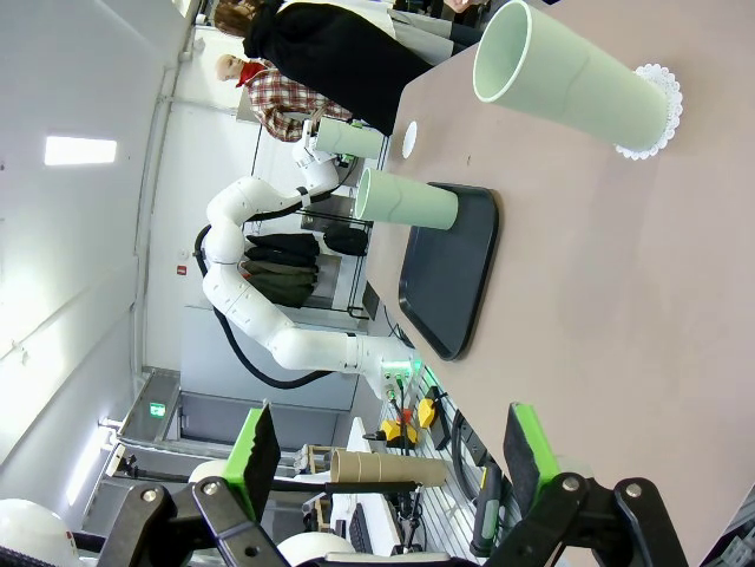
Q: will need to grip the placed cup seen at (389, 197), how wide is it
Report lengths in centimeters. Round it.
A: About 7 centimeters
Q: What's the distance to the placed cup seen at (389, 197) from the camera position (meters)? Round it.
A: About 0.65 meters
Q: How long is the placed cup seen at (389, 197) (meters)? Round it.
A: About 0.17 meters
